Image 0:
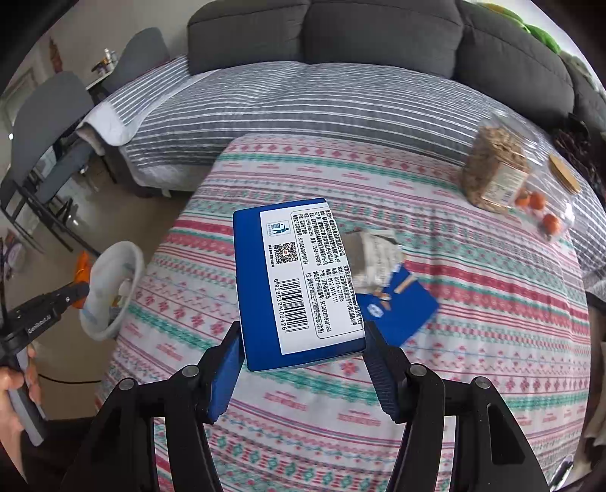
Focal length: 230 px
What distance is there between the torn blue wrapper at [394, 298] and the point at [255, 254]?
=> 15.3 cm.
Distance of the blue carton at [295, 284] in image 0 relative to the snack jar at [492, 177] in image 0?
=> 32.0 cm.
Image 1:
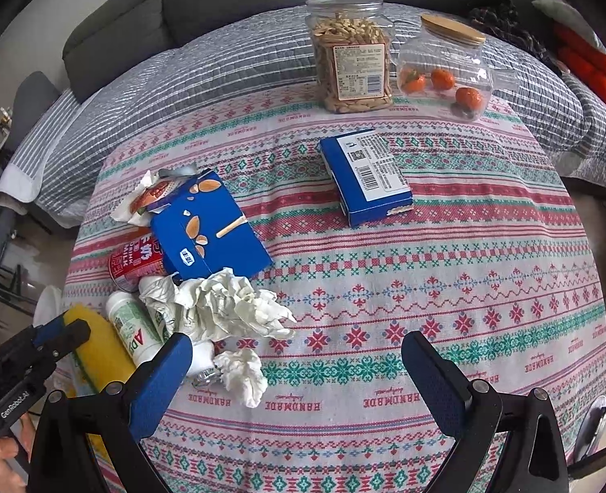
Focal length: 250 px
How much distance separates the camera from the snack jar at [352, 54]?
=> 20.5 cm.
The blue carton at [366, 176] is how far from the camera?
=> 19.6 cm.
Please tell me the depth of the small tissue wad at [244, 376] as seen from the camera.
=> 15.6 cm.
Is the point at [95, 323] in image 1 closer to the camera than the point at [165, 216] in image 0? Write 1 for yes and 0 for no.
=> 1
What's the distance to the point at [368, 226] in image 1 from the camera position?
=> 20.5 cm.
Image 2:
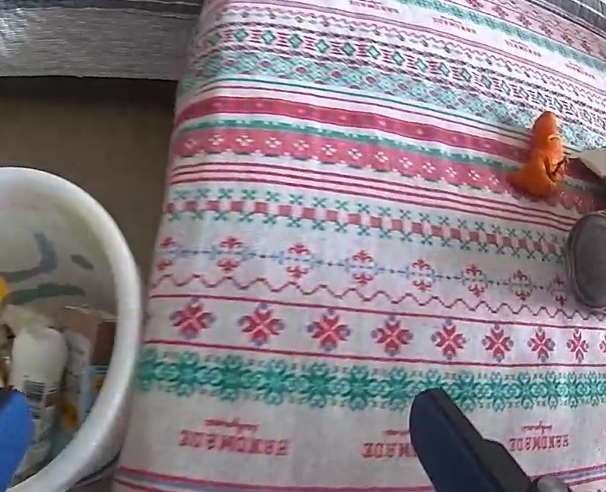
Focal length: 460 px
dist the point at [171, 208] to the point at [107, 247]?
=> 3.6 cm.
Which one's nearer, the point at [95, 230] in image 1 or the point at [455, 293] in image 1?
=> The point at [455, 293] in image 1.
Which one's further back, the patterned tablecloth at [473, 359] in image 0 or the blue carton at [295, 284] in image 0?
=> The patterned tablecloth.
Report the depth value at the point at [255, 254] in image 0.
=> 11.4 cm.
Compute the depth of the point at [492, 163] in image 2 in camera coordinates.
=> 25.5 cm.
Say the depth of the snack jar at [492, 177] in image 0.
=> 22.9 cm.
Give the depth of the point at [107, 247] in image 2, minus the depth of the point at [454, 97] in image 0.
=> -18.7 cm.
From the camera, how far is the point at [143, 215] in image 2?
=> 55.4 cm.
